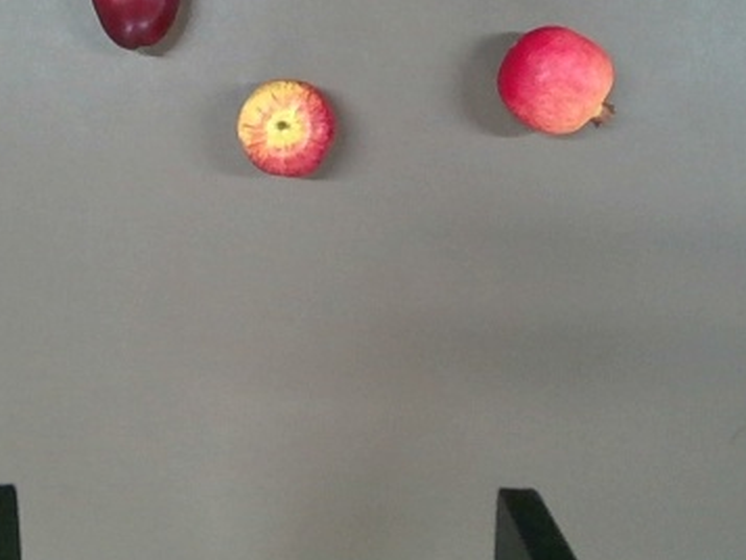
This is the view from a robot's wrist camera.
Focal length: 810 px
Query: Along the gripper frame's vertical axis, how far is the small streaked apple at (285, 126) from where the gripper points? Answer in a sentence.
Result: Shift 0.095 m up to line up.
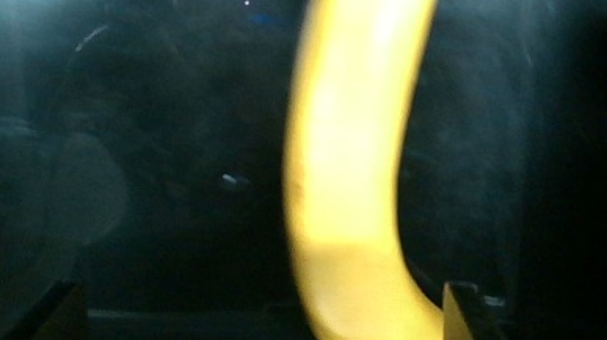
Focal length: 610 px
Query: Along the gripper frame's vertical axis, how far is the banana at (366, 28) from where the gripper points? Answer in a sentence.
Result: Shift 0.078 m up to line up.
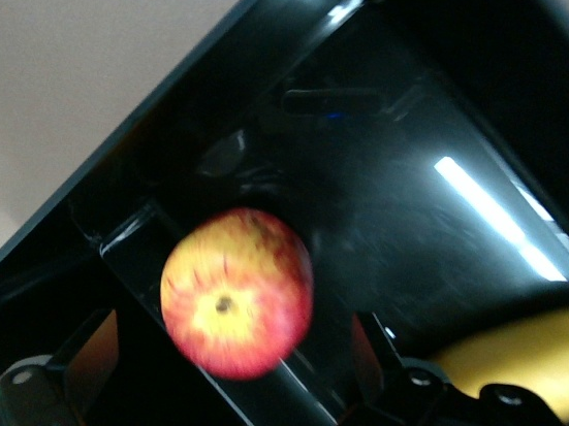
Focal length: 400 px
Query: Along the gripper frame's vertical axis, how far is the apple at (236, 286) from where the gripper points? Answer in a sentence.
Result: Shift 0.022 m up to line up.
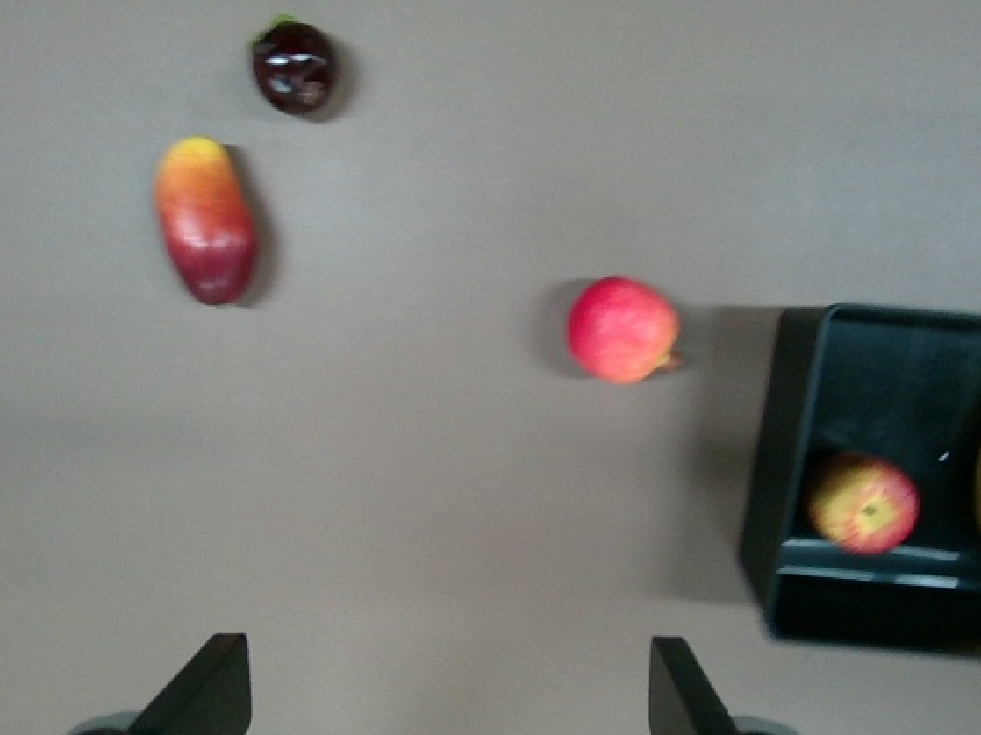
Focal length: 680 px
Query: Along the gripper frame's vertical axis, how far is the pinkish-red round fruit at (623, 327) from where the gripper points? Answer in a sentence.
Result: Shift 0.095 m up to line up.
